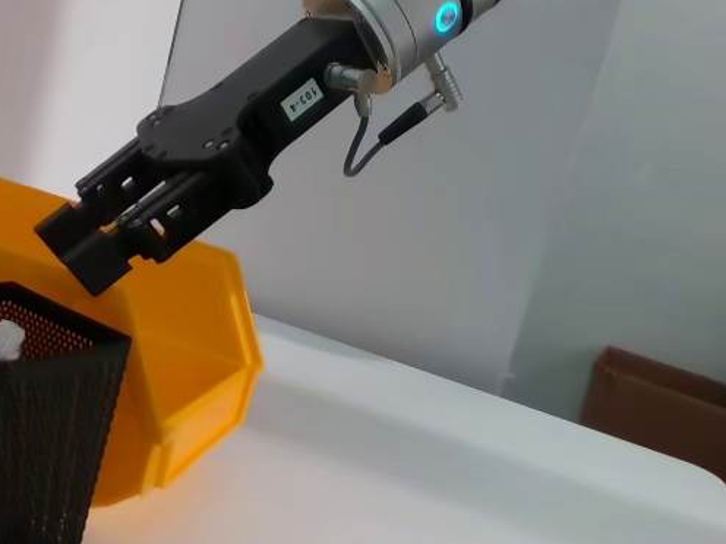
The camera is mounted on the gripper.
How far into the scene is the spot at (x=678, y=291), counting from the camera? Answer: 275.2 centimeters
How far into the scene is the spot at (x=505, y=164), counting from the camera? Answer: 83.6 centimeters
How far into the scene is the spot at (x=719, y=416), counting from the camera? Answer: 242.7 centimeters
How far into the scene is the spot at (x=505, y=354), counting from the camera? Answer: 86.6 centimeters
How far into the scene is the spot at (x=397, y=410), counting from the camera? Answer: 71.1 centimeters
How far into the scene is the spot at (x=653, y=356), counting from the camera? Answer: 279.5 centimeters
